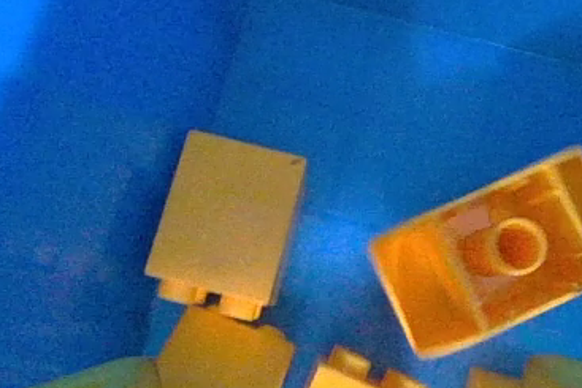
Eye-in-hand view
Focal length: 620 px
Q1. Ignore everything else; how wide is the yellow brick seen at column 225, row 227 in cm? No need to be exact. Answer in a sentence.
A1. The physical width of the yellow brick seen at column 225, row 227 comes out to 3 centimetres.

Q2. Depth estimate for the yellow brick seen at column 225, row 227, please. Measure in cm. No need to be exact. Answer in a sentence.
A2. The yellow brick seen at column 225, row 227 sits 15 centimetres from the camera.

